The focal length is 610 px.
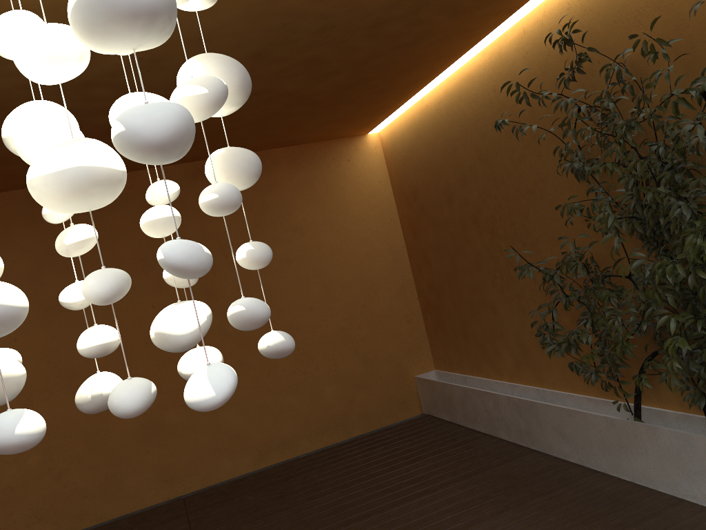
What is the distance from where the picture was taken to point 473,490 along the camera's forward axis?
4.11 meters

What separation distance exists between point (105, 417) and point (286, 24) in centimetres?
387

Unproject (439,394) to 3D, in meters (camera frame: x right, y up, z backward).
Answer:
(0.84, -1.26, -5.94)

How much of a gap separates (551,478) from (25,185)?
15.7 ft

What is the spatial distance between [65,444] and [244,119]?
3.20 m

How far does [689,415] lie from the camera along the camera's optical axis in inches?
136

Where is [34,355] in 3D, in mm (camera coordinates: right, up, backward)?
(-2750, -778, -5285)

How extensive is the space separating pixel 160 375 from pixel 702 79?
4.77m

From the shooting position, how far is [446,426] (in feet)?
18.7

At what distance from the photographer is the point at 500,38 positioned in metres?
4.31

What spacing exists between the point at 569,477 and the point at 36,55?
12.9ft

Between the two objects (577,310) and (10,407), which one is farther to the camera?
(10,407)

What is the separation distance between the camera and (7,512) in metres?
5.12

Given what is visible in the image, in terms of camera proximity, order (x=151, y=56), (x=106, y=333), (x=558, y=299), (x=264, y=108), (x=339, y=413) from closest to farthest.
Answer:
(x=106, y=333), (x=151, y=56), (x=558, y=299), (x=264, y=108), (x=339, y=413)

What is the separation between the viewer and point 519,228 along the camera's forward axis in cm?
458

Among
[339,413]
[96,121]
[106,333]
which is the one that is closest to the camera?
[106,333]

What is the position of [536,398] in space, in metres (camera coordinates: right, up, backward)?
(1.45, -1.06, -4.84)

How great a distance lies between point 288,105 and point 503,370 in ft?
9.29

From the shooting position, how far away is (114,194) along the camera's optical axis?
101cm

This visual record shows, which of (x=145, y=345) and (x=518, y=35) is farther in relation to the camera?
(x=145, y=345)

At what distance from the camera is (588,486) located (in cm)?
375

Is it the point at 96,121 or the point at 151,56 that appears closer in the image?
the point at 151,56

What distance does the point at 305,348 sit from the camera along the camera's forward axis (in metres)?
6.06
